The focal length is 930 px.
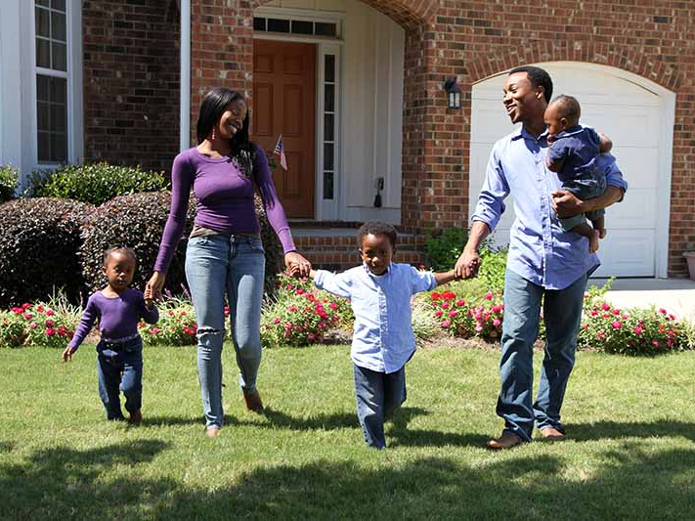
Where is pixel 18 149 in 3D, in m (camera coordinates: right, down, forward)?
(-3.55, -1.20, 10.03)

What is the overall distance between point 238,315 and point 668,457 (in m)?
2.27

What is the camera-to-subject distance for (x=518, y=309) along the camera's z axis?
15.3 feet

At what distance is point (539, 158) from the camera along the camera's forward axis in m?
4.62

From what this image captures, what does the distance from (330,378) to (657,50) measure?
301 inches

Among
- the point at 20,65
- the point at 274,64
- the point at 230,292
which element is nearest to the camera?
the point at 230,292

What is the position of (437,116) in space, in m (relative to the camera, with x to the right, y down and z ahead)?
(1.06, -1.69, 10.89)

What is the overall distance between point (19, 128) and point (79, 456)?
6479 mm

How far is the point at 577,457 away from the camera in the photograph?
4437 millimetres

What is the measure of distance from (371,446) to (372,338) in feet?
1.77

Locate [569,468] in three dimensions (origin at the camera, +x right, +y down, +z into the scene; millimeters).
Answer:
(1030, 967, 4285)

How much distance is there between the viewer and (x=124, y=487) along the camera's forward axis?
4005mm

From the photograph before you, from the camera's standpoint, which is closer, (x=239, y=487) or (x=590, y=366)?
(x=239, y=487)

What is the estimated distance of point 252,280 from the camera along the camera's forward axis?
486 centimetres

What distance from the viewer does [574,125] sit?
4.34m

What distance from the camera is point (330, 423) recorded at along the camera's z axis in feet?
16.9

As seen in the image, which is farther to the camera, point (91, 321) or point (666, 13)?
point (666, 13)

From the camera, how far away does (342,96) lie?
1271cm

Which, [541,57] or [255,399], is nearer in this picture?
[255,399]

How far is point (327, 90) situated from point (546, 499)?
377 inches

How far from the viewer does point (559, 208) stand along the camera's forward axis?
4434 mm

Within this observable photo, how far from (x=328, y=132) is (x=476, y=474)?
30.0ft

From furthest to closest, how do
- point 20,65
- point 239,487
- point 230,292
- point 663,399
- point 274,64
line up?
1. point 274,64
2. point 20,65
3. point 663,399
4. point 230,292
5. point 239,487
